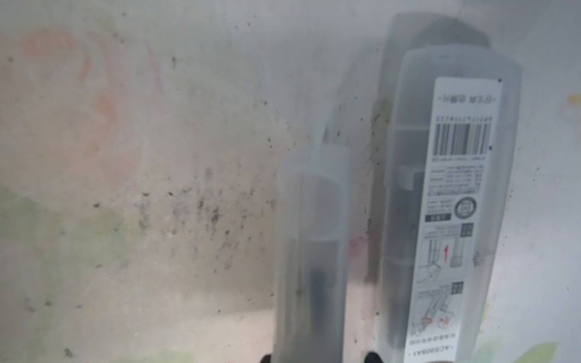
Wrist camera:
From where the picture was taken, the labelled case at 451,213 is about ninety-four millimetres away.
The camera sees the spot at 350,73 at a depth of ninety-eight millimetres.
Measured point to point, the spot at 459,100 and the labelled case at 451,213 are thirty-five millimetres apart.
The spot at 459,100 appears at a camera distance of eighty-seven millimetres.
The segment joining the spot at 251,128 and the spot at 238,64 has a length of nineteen millimetres.
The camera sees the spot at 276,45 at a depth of ninety-four millimetres.
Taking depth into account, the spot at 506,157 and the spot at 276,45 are one hundred two millimetres apart.
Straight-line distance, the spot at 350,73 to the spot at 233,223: sixty-four millimetres.
